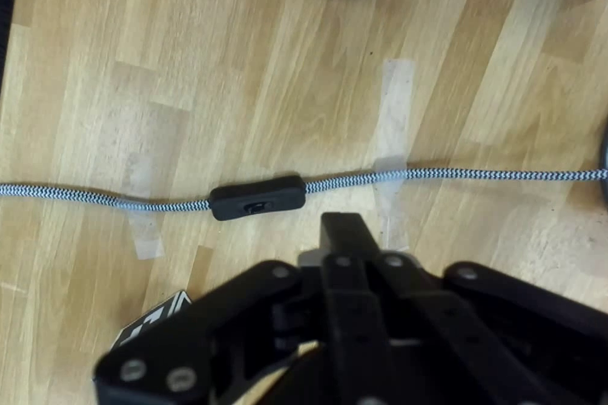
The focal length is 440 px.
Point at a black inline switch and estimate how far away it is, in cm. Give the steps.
Pixel: (274, 195)
Edges: (210, 205), (305, 190)
Apparent size = √((305 − 210)² + (205 − 190)²) = 96 px
Actual size ≈ 5.7 cm
Distance from the camera = focal length × actual size / apparent size = 440 × 5.7 / 96 = 26.1 cm
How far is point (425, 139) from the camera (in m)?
0.275
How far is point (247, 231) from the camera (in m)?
0.289
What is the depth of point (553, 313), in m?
0.103
